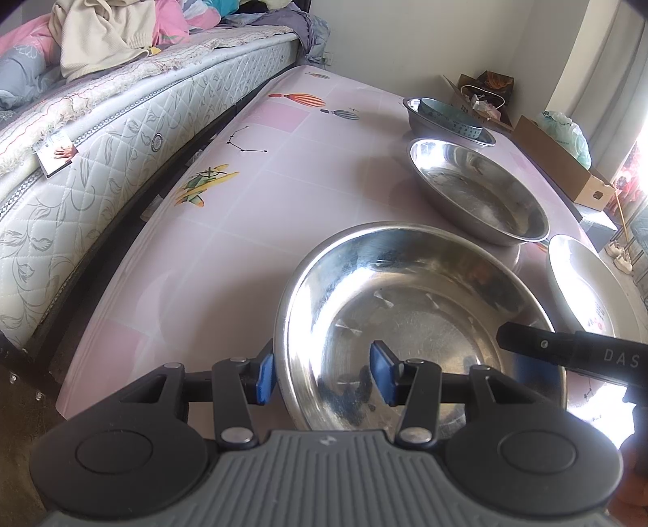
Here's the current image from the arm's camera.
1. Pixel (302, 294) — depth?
6.2in.
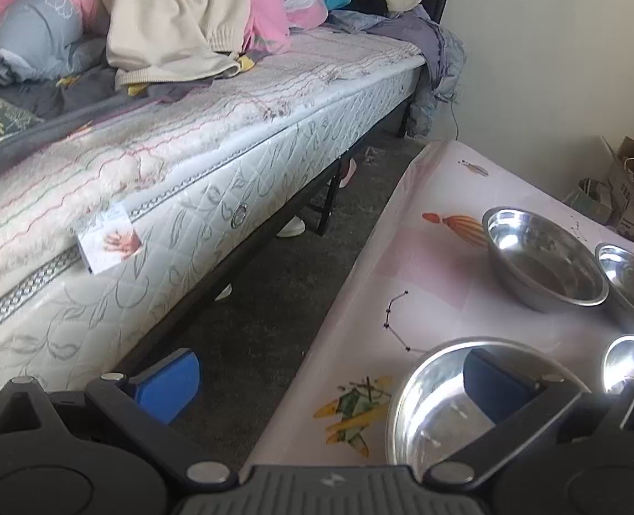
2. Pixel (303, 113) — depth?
27.3in.
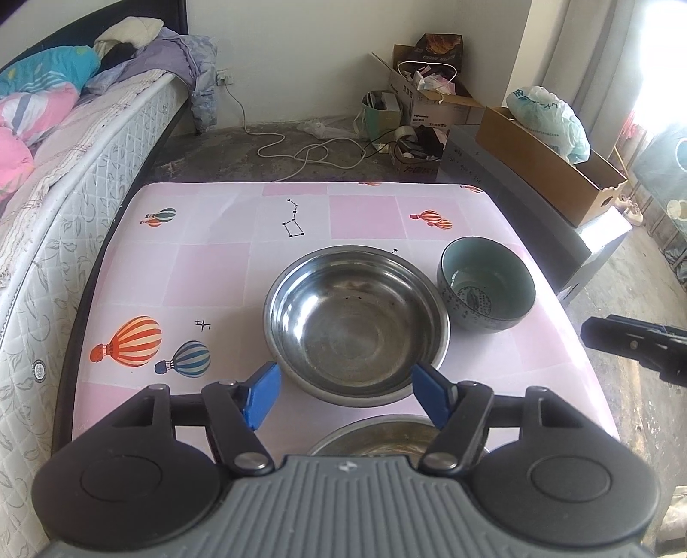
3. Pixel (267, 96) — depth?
56.0in.
